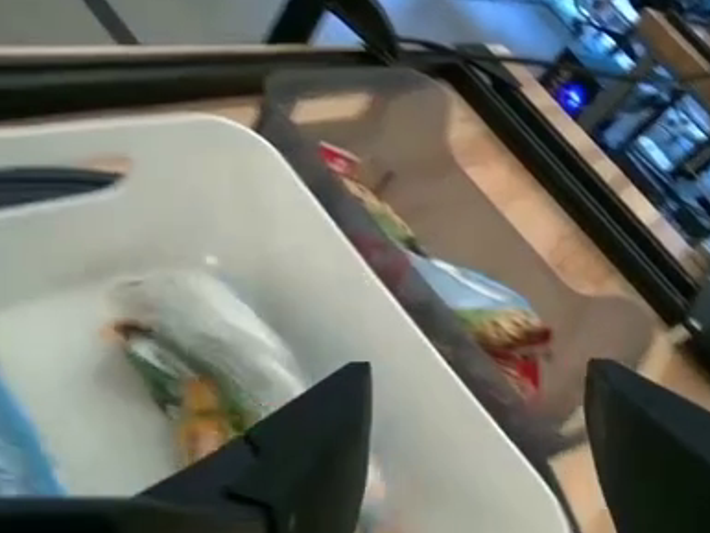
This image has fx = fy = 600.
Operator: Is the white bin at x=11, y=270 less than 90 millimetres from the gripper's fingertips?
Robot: Nope
